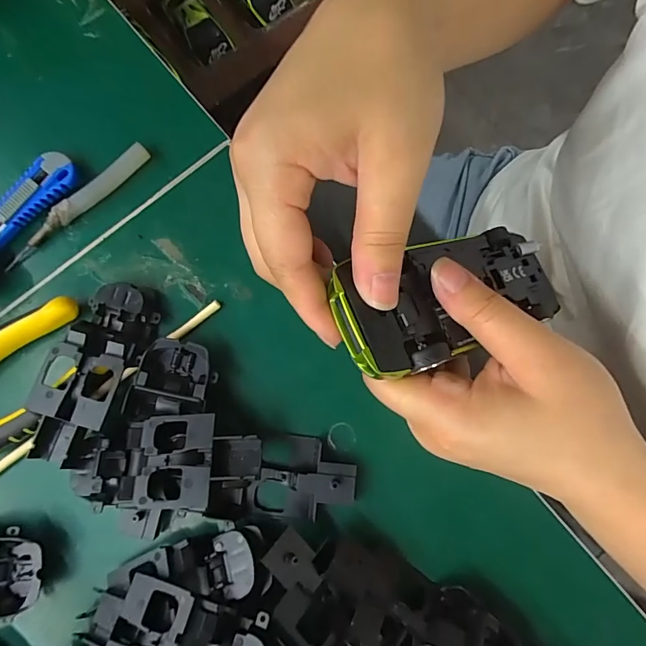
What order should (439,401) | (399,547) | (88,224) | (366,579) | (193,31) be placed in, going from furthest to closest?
1. (193,31)
2. (88,224)
3. (399,547)
4. (366,579)
5. (439,401)

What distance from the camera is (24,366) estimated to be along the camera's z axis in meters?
0.25

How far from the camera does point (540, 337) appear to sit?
6.66 inches

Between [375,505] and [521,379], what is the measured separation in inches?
4.55

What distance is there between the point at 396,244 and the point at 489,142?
1.17 meters

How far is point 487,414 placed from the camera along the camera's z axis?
168mm

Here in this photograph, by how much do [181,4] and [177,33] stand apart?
0.123ft

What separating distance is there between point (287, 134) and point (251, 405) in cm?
15.8

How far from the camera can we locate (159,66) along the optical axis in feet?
0.92

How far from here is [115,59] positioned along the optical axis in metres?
0.28

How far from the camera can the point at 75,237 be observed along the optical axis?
263 millimetres

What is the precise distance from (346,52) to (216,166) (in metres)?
0.15

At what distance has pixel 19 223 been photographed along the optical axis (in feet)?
0.84

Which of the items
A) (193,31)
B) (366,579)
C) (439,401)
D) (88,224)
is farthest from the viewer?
(193,31)

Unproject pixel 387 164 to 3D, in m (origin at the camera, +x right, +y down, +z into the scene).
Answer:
(0.021, -0.053, 0.143)

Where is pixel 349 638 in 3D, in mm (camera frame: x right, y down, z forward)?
(13, 153, 214)

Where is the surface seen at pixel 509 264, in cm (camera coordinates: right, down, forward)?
(9.2, -2.9, 21.3)

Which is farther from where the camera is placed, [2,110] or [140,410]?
[2,110]

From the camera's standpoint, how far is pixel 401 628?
21.4 centimetres

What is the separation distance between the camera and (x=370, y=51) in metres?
0.14

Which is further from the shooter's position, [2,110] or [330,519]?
[2,110]

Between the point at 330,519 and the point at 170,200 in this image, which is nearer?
the point at 330,519

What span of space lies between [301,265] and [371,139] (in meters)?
0.05
